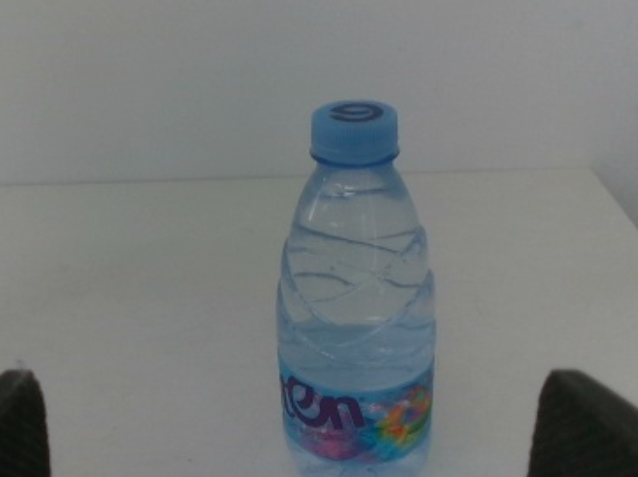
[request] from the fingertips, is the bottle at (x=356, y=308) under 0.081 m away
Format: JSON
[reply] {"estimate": false}
